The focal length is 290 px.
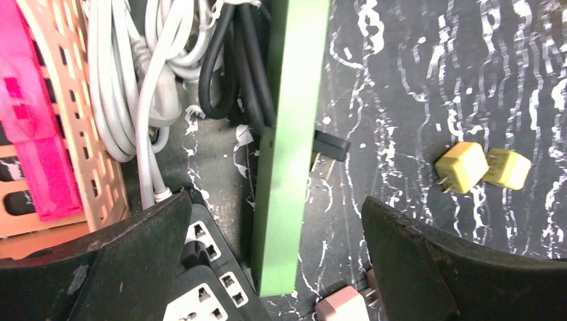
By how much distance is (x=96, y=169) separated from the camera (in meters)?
0.15

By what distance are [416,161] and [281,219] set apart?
188 millimetres

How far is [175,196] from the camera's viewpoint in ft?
0.44

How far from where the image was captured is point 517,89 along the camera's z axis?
0.36m

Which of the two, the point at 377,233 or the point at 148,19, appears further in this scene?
the point at 148,19

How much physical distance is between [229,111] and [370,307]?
26.9cm

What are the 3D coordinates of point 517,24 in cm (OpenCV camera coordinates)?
(28.5, -16.5, 34.0)

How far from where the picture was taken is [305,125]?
19.9 centimetres

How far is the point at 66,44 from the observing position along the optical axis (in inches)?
5.58

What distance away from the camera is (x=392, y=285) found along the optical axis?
106mm

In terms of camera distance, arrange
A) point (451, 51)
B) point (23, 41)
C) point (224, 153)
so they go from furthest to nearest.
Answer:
point (451, 51) → point (224, 153) → point (23, 41)

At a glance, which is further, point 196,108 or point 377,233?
point 196,108

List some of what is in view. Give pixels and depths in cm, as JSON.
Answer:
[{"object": "desk", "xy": [414, 80], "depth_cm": 29.9}]

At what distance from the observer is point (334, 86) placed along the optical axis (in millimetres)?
267

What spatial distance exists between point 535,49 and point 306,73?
356 mm

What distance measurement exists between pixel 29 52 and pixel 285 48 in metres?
0.16

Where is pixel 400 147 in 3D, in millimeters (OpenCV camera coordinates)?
(129, -17, 306)

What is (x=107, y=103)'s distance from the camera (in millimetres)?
167
